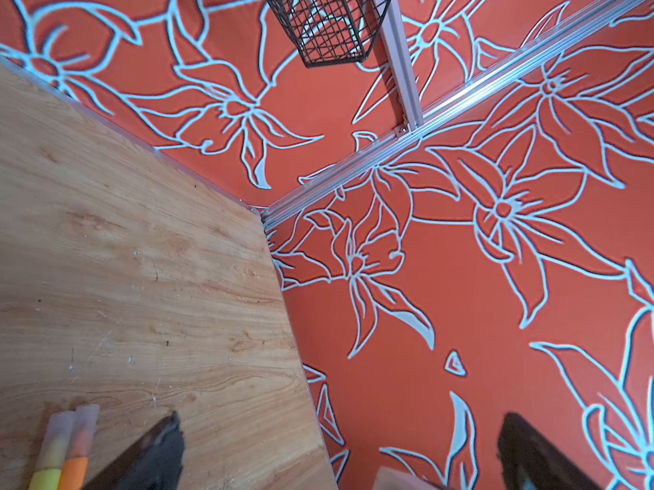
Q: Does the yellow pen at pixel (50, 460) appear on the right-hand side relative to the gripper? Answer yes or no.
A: No
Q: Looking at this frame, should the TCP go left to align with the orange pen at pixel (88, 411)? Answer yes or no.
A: Yes
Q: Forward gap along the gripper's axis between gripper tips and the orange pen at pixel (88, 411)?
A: 110 millimeters
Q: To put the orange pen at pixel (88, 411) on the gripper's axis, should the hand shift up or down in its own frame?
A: Down
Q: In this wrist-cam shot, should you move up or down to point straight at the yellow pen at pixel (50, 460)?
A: Down
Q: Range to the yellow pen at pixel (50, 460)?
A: 219 millimeters
